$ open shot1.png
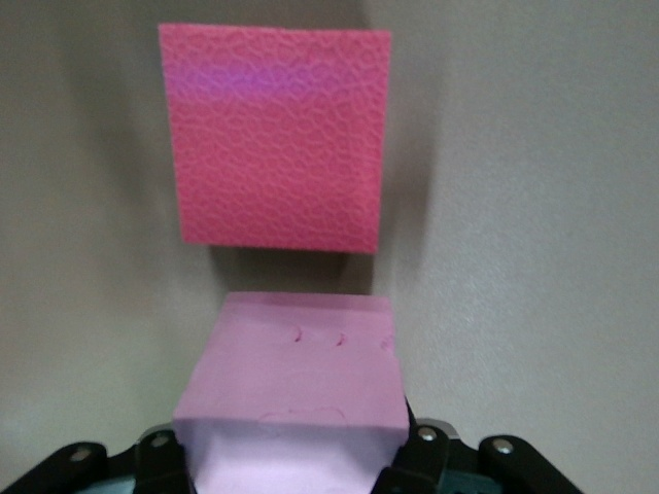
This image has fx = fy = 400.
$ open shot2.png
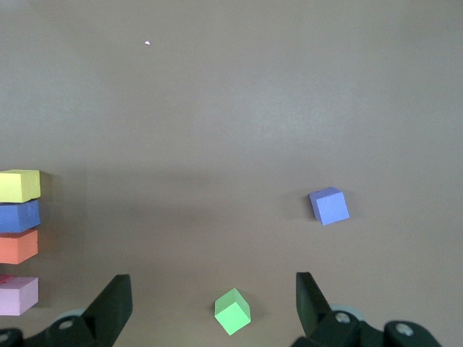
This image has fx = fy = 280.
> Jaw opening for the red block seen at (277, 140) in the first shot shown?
I'd say 5.8 cm.
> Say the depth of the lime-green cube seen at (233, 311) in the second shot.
Its depth is about 62.2 cm.
